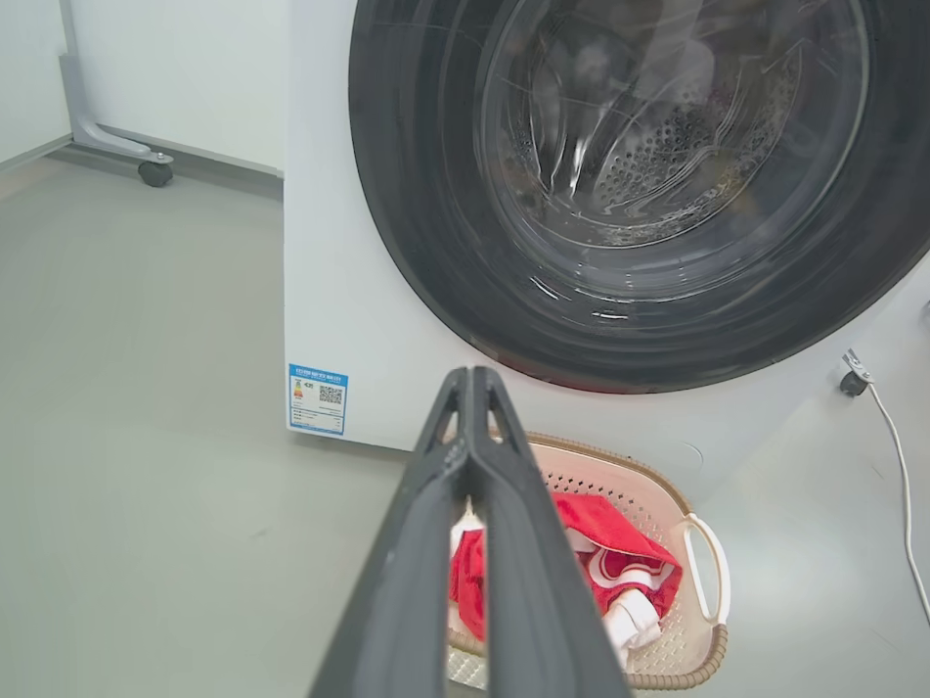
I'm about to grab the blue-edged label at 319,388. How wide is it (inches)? 2.8in
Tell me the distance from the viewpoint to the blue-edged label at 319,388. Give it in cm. 57.0cm
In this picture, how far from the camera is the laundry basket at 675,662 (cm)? 44.6cm
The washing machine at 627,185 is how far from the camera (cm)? 44.6cm
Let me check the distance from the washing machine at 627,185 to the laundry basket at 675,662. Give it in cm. 45.5cm
